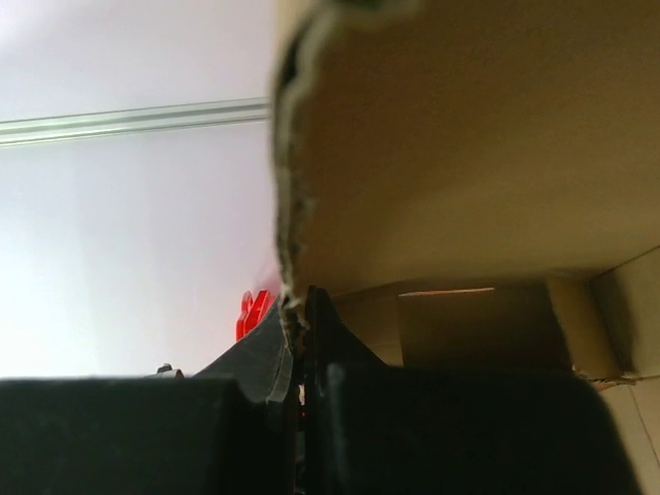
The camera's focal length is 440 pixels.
distance from camera to the spot at (12, 227)? (Unit: centimetres)

Somewhere near 69.6 centimetres.

Can you see whether the spot at (470, 195) or the spot at (461, 243) is farther from the camera?

the spot at (461, 243)

Pick the nearer of the spot at (33, 71) and the spot at (200, 235).

The spot at (33, 71) is closest.

